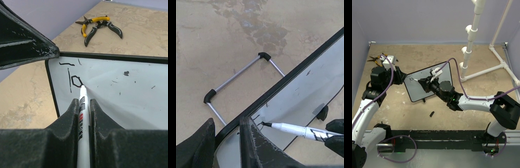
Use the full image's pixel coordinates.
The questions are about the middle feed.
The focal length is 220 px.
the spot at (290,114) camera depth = 25 cm
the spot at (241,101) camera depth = 38 cm
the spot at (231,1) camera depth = 44 cm
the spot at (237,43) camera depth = 41 cm
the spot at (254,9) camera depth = 46 cm
